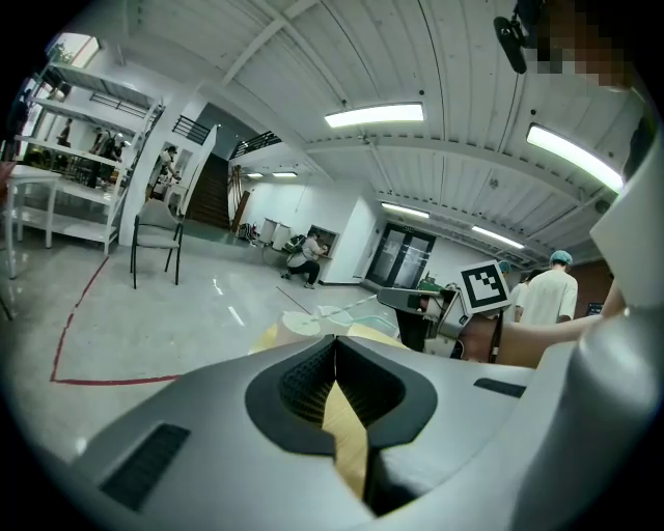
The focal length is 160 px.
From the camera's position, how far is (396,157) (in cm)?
251.8

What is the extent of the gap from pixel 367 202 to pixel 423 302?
448.1cm

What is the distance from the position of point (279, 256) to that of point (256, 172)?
357.5cm

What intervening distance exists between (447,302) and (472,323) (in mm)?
46

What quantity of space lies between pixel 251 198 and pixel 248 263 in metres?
4.339

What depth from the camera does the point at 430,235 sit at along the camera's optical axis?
480.9 centimetres

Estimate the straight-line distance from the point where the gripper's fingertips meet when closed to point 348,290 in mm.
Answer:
4526

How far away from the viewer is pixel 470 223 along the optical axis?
3013 mm

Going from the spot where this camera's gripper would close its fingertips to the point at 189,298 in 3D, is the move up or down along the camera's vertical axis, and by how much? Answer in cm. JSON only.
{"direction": "down", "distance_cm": 31.1}

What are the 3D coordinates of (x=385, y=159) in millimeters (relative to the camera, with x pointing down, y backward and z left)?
(-2127, -2726, -1048)

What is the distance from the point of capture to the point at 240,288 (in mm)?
2070

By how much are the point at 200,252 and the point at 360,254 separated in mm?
4201

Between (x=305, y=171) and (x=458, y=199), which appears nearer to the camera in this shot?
(x=458, y=199)

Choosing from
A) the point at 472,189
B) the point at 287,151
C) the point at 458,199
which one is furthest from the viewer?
the point at 287,151

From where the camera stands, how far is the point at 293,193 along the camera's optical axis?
16.164 feet

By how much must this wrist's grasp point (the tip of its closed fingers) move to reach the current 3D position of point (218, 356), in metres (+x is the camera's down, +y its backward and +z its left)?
(0.649, -0.823, 0.884)

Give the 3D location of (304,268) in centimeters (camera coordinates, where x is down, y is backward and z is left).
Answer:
(7.6, -318.2, 59.5)

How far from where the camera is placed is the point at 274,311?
1944mm

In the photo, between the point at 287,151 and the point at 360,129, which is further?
the point at 287,151

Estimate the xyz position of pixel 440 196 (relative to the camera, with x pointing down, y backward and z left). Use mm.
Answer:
(-1583, -3063, -2487)

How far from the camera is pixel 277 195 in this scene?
5.223 m

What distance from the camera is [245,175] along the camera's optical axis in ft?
16.513

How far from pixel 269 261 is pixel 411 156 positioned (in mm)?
3799

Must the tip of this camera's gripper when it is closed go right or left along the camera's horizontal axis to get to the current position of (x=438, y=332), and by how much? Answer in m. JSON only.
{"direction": "right", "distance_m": 0.137}

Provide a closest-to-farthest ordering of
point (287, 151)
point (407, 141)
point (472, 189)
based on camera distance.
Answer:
1. point (407, 141)
2. point (472, 189)
3. point (287, 151)

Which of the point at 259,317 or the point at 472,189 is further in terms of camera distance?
the point at 472,189

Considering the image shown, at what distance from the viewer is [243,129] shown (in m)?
4.447
